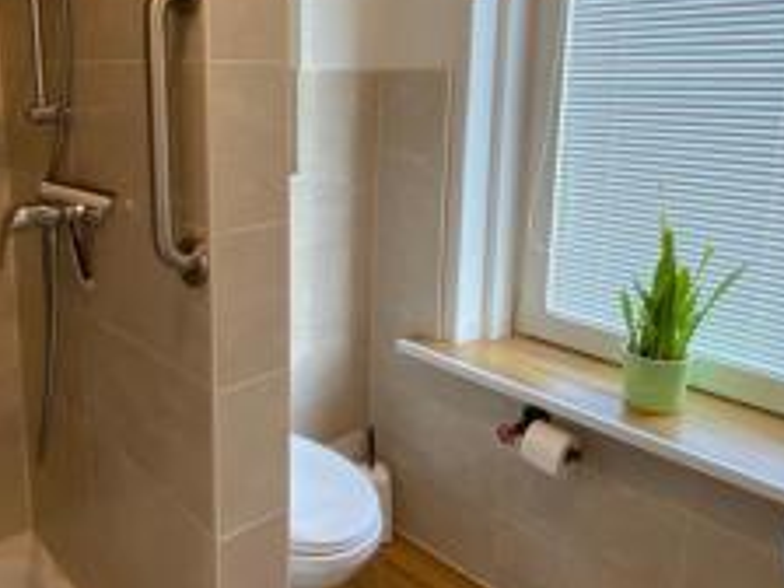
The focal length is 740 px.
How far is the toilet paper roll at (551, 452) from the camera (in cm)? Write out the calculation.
Opposite edges: (524, 430), (573, 463)
Real size ≈ 13.7 cm
Size in the image = √((573 - 524)² + (463 - 430)²) = 59 px
Distance = focal length × real size / size in the image = 740 × 13.7 / 59 = 171.8 cm
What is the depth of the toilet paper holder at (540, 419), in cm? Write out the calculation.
Opposite edges: (502, 421), (579, 460)
Real size ≈ 21.0 cm
Size in the image = √((579 - 502)² + (460 - 421)²) = 86 px
Distance = focal length × real size / size in the image = 740 × 21.0 / 86 = 180.7 cm
